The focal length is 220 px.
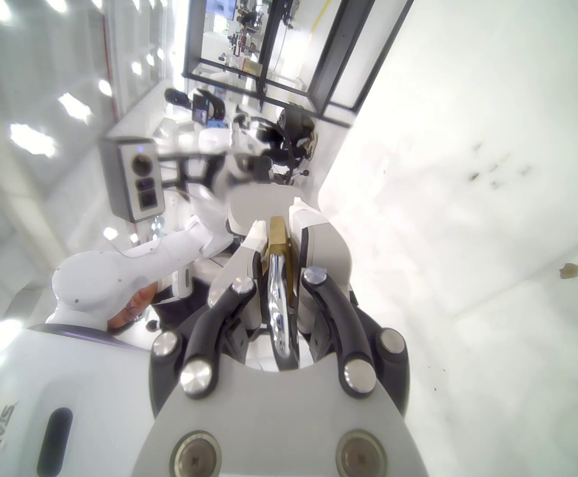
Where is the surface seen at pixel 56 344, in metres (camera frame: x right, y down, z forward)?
(-0.309, 0.153, 0.263)

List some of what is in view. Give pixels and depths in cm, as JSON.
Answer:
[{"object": "chrome shackle", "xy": [280, 311], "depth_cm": 9.3}]

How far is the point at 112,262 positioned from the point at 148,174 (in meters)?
0.336

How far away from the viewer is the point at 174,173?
0.225 meters

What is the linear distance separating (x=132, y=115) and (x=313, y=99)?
470.2cm

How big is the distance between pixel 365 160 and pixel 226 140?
26.4 cm

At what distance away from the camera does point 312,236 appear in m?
0.088

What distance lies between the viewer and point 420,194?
0.286 meters

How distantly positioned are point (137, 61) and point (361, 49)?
15.929ft

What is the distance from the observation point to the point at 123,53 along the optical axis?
3587 mm

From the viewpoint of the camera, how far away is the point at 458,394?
0.208m

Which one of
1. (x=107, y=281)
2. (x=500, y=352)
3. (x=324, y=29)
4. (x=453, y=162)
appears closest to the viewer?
(x=500, y=352)

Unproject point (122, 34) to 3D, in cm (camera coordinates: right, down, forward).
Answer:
(-285.8, -340.6, 339.4)

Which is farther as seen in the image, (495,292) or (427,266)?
(427,266)

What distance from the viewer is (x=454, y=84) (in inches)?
9.91

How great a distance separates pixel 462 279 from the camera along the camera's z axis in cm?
22.4

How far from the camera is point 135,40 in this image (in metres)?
3.674

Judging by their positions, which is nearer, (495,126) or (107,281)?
(495,126)
